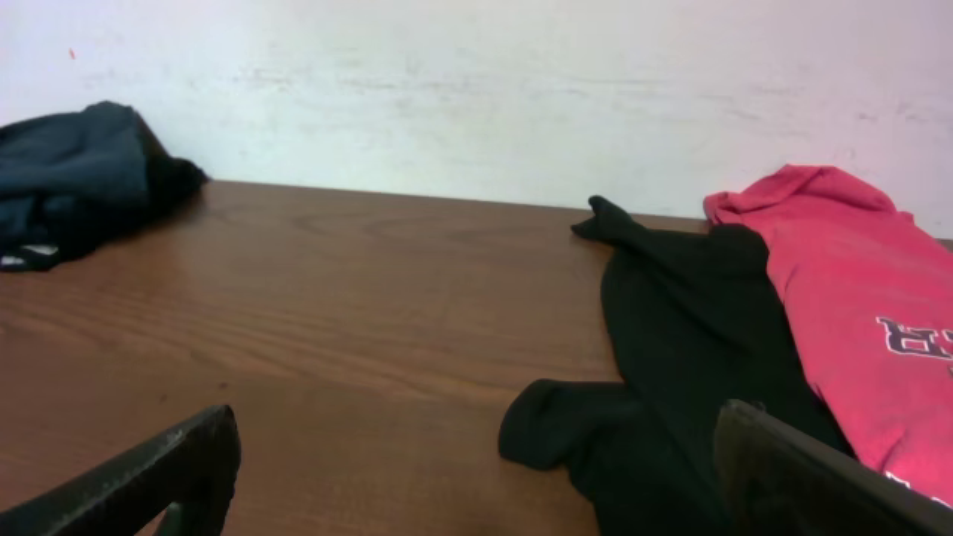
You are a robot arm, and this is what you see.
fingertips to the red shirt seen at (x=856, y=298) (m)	0.44
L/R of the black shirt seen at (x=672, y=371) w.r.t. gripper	right
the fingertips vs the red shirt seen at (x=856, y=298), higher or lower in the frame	lower
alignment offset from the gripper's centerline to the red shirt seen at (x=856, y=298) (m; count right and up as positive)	0.32, -0.12
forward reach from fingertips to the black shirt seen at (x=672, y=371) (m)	0.20
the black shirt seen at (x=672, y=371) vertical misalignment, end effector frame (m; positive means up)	-0.13
